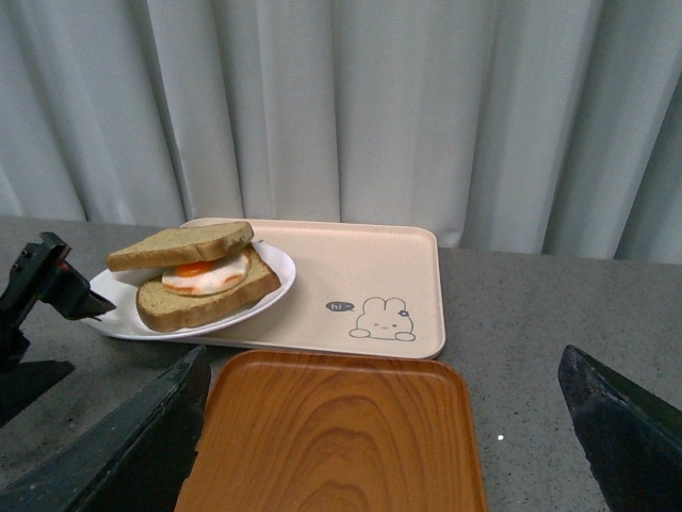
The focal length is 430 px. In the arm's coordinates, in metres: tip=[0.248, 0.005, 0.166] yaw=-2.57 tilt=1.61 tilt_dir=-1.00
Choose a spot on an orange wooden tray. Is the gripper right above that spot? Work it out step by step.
Orange wooden tray: pixel (336, 431)
Going straight down, the gripper lands: below the image
Offset right in the image ≈ -0.020 m
Offset up in the image ≈ 0.159 m
Image right, in the arm's axes = (cos(yaw), sin(yaw)) = (cos(-2.57), sin(-2.57)) = (-0.841, -0.541)
Image up, in the arm's axes = (-sin(yaw), cos(yaw)) = (0.541, -0.841)
Move = offset right × image right + offset up × image up = -0.020 × (-0.841, -0.541) + 0.159 × (0.541, -0.841) = (0.103, -0.123) m
New position = tip + move = (0.248, 0.005) + (0.103, -0.123) = (0.351, -0.118) m
Length of the move = √(0.103² + (-0.123)²) = 0.160 m
Lined up (within 0.02 m)? 0.160 ≥ 0.02, so no
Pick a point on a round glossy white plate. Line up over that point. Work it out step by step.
Round glossy white plate: pixel (124, 319)
Going straight down, the gripper lands: below the image
Offset right in the image ≈ -0.247 m
Offset up in the image ≈ 0.289 m
Image right, in the arm's axes = (cos(yaw), sin(yaw)) = (cos(-2.57), sin(-2.57)) = (-0.841, -0.541)
Image up, in the arm's axes = (-sin(yaw), cos(yaw)) = (0.541, -0.841)
Move = offset right × image right + offset up × image up = -0.247 × (-0.841, -0.541) + 0.289 × (0.541, -0.841) = (0.364, -0.109) m
New position = tip + move = (0.248, 0.005) + (0.364, -0.109) = (0.612, -0.104) m
Length of the move = √(0.364² + (-0.109)²) = 0.380 m
Lined up already (within 0.02 m)? 0.380 ≥ 0.02, so no
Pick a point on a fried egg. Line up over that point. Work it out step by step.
Fried egg: pixel (209, 275)
Going straight down, the gripper lands: below the image
Offset right in the image ≈ -0.144 m
Offset up in the image ≈ 0.285 m
Image right, in the arm's axes = (cos(yaw), sin(yaw)) = (cos(-2.57), sin(-2.57)) = (-0.841, -0.541)
Image up, in the arm's axes = (-sin(yaw), cos(yaw)) = (0.541, -0.841)
Move = offset right × image right + offset up × image up = -0.144 × (-0.841, -0.541) + 0.285 × (0.541, -0.841) = (0.275, -0.162) m
New position = tip + move = (0.248, 0.005) + (0.275, -0.162) = (0.523, -0.157) m
Length of the move = √(0.275² + (-0.162)²) = 0.319 m
Lined up already (within 0.02 m)? 0.319 ≥ 0.02, so no
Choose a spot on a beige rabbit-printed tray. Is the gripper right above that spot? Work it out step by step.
Beige rabbit-printed tray: pixel (362, 267)
Going straight down, the gripper lands: below the image
Offset right in the image ≈ 0.012 m
Offset up in the image ≈ 0.400 m
Image right, in the arm's axes = (cos(yaw), sin(yaw)) = (cos(-2.57), sin(-2.57)) = (-0.841, -0.541)
Image up, in the arm's axes = (-sin(yaw), cos(yaw)) = (0.541, -0.841)
Move = offset right × image right + offset up × image up = 0.012 × (-0.841, -0.541) + 0.400 × (0.541, -0.841) = (0.206, -0.343) m
New position = tip + move = (0.248, 0.005) + (0.206, -0.343) = (0.454, -0.338) m
Length of the move = √(0.206² + (-0.343)²) = 0.400 m
Lined up (within 0.02 m)? 0.400 ≥ 0.02, so no
